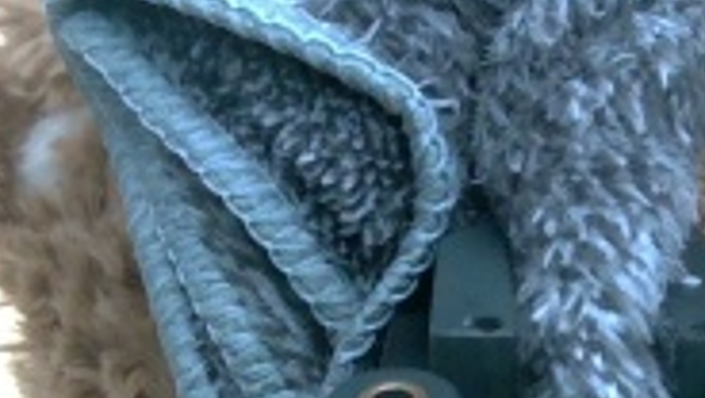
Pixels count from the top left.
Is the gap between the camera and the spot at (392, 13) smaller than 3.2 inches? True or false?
False.
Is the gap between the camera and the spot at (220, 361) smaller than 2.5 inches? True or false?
False.
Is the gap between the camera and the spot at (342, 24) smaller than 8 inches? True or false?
True.
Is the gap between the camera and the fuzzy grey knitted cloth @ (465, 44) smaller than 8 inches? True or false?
True.
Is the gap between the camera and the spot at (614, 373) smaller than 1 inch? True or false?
False.
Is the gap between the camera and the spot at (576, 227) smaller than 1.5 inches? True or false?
False.
